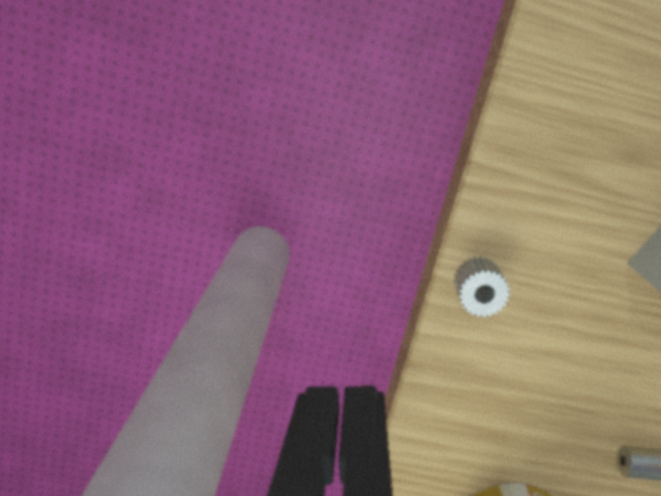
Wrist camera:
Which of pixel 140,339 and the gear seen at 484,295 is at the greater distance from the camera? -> Farther: pixel 140,339
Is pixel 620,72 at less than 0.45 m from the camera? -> Yep.
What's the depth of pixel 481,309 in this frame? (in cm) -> I'd estimate 29.0 cm.
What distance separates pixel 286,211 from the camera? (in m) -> It's roughly 0.936 m from the lens.
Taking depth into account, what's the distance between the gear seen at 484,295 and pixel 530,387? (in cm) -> That's roughly 7.4 cm.
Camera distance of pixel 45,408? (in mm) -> Looks like 1082 mm.
